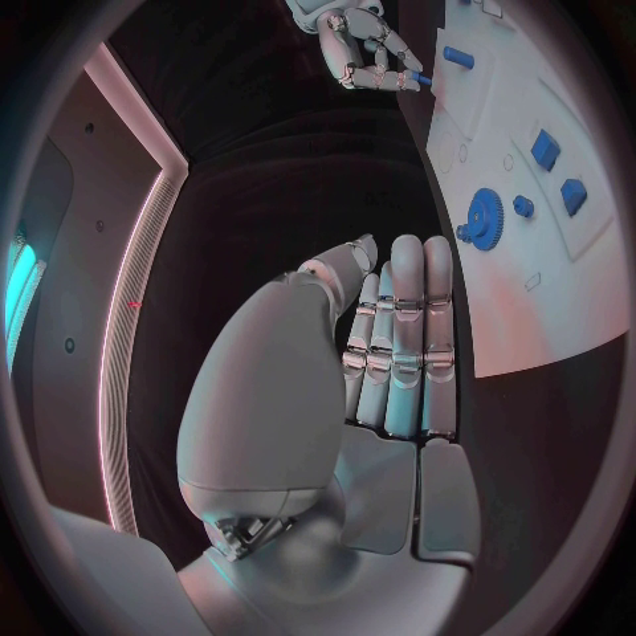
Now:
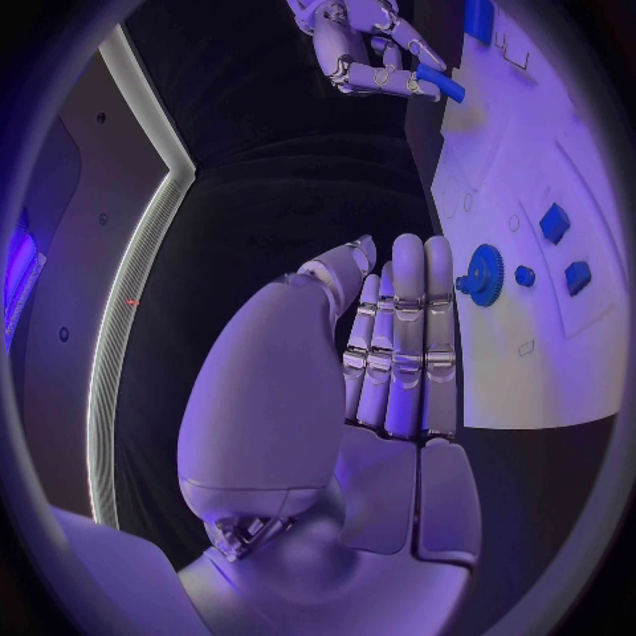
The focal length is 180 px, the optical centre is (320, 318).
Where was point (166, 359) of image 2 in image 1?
[172, 354]
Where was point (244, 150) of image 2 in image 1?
[236, 139]
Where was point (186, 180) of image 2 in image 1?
[179, 177]
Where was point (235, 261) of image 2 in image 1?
[235, 247]
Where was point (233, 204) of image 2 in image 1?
[229, 192]
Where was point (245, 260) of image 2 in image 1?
[245, 244]
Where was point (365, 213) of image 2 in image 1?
[362, 185]
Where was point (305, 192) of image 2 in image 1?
[300, 171]
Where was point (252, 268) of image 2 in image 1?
[252, 251]
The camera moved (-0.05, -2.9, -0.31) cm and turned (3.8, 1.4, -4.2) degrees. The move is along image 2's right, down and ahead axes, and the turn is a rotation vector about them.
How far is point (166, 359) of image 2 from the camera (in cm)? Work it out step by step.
Same point in image 1: (172, 354)
Lens distortion: too large to triangulate
Depth: about 68.7 cm
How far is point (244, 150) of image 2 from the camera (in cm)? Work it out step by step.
Same point in image 1: (236, 139)
Lens distortion: too large to triangulate
Depth: about 103.4 cm
